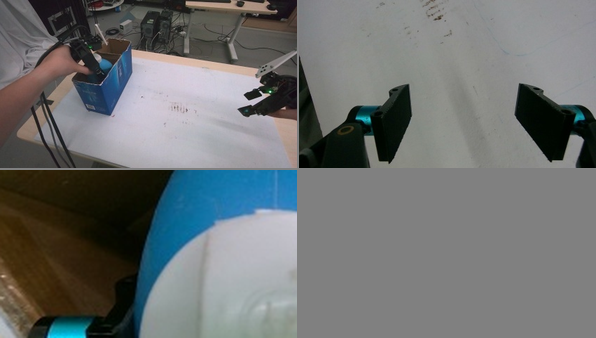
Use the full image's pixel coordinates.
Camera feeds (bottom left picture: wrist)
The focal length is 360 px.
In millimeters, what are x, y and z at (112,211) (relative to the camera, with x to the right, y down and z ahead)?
(-18, -22, 201)

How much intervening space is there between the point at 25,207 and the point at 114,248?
6.6 centimetres

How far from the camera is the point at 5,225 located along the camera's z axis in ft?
0.375

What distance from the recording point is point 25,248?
115mm

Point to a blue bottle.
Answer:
(266, 198)

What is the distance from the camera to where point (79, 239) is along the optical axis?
0.160m

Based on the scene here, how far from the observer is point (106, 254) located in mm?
177

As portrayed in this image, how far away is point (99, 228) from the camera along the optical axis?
7.68 inches

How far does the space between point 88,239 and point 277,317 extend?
0.128 m

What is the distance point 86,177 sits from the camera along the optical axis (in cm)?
15.4

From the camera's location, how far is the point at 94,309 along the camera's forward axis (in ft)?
0.420

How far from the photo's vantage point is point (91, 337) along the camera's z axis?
0.248 feet

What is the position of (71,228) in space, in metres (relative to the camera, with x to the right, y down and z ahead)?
(-0.031, -0.010, 0.160)

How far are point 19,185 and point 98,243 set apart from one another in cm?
5.2

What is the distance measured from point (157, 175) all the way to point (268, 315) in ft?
0.480
